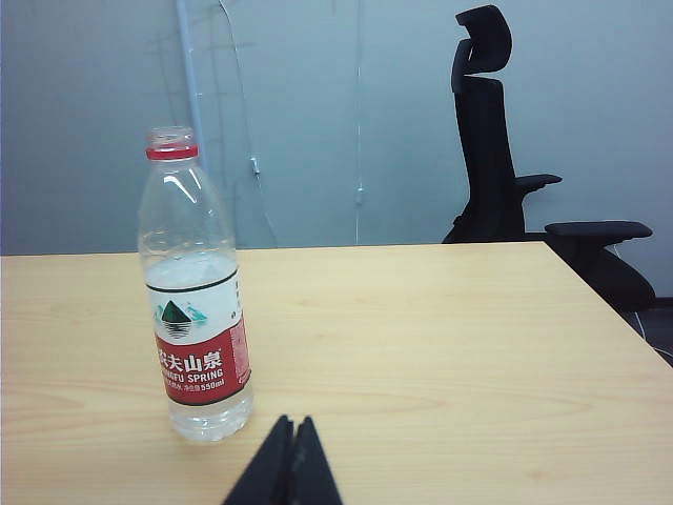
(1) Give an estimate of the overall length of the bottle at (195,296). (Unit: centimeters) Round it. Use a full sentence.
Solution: The longest side of the bottle at (195,296) is approximately 22 centimeters.
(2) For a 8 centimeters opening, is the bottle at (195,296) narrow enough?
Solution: Yep.
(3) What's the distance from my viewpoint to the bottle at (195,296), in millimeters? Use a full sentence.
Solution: From the lens, the bottle at (195,296) is about 309 millimeters away.
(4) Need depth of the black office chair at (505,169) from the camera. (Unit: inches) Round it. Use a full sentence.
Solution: The black office chair at (505,169) lies at roughly 47 inches from the camera.
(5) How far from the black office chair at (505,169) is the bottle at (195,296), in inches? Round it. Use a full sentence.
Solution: Taking depth into account, the bottle at (195,296) and the black office chair at (505,169) are 41 inches apart.
